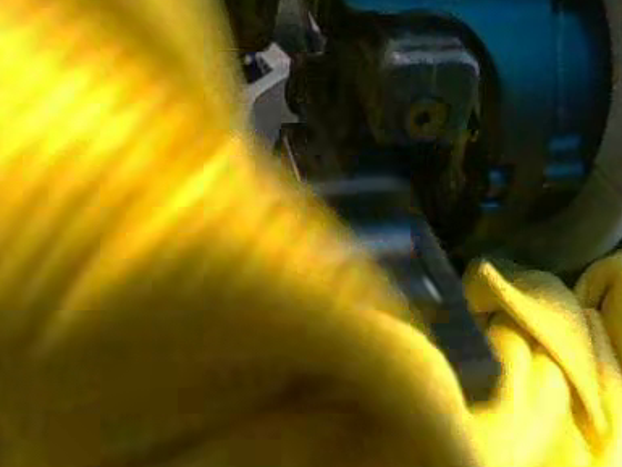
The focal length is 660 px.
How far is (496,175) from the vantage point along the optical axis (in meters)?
0.09

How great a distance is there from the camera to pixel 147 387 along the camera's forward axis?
0.208 ft

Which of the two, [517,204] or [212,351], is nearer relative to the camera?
[212,351]

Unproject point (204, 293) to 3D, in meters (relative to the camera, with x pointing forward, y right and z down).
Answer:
(0.061, -0.010, 0.005)

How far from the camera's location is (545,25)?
0.265 feet

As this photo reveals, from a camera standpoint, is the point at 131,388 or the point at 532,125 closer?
the point at 131,388

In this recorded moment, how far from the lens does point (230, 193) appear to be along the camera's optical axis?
61 mm

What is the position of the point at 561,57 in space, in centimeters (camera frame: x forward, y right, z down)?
(8.2, 3.2, -2.3)

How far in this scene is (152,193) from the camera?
59 millimetres

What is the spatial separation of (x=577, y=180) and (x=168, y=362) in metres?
0.06

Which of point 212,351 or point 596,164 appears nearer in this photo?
point 212,351

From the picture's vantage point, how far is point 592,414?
0.08m

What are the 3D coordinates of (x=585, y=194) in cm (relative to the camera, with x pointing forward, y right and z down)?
(9.2, 3.8, -0.5)

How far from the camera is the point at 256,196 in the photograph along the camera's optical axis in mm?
62

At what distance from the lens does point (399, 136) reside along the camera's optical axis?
7.9cm

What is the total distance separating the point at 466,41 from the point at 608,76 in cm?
2.1

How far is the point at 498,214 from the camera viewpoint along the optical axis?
3.59 inches

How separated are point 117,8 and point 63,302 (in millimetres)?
26

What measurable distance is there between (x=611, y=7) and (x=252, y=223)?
0.06 m
